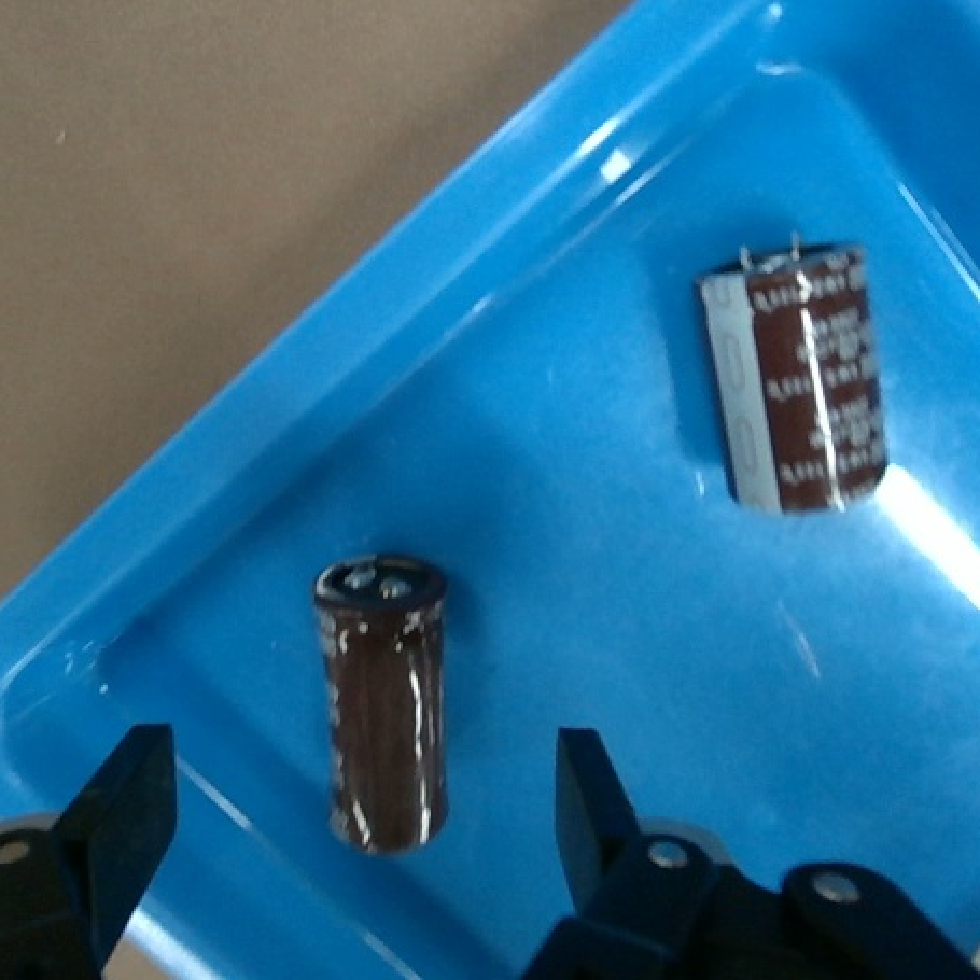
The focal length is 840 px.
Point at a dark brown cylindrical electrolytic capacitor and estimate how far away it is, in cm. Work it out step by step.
Position in the image: (378, 604)
Edge pixels: (379, 556), (382, 851)
Apparent size = sqrt((382 - 379)^2 + (851 - 556)^2) = 295 px
Physical size ≈ 6.6 cm
Depth = focal length * physical size / apparent size = 840 * 6.6 / 295 = 18.8 cm
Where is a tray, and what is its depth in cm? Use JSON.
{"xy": [862, 683], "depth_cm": 19.5}
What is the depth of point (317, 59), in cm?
16.6
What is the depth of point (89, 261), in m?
0.18
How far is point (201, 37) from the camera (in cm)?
16.7
